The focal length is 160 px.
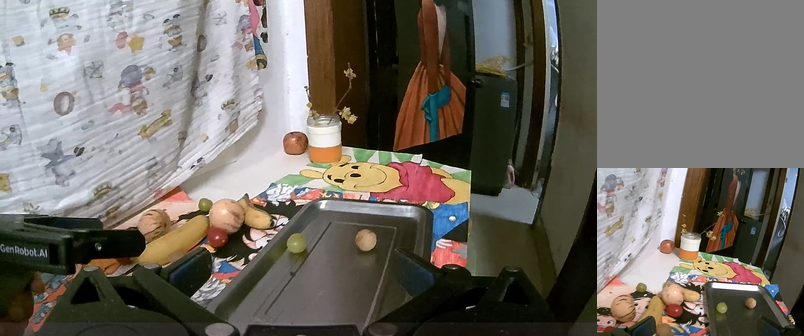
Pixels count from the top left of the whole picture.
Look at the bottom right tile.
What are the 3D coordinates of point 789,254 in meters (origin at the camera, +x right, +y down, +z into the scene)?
(0.932, -0.011, 1.475)

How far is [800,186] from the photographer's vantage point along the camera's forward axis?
4.568 feet

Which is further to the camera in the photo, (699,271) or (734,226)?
(734,226)

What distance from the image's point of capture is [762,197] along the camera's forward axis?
2394 millimetres

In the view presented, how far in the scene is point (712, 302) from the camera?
15.12 inches

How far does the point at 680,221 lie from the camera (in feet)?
2.379

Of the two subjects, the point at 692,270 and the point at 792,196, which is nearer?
the point at 692,270

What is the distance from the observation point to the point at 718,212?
1074 millimetres

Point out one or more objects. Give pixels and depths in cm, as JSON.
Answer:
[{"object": "green grape", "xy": [721, 307], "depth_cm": 34.6}, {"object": "small brown fruit", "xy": [663, 330], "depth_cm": 24.3}, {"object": "white-and-orange jar", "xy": [690, 245], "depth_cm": 63.6}, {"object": "dark metal tray", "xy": [772, 302], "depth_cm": 40.4}, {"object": "banana", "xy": [653, 309], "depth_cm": 27.4}, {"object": "small tan fruit", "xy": [751, 302], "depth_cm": 37.8}]

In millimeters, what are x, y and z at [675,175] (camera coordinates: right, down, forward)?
(-118, -366, 671)

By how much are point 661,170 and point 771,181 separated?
7.891ft

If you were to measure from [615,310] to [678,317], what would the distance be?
135 mm

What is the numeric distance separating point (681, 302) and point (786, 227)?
1736 millimetres

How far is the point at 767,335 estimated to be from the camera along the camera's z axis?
98mm

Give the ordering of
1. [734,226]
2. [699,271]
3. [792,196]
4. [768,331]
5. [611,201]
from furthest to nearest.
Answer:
[792,196], [734,226], [699,271], [611,201], [768,331]

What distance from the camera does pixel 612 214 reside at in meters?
0.284

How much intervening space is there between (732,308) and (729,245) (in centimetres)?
116.7

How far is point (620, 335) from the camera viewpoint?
71 mm
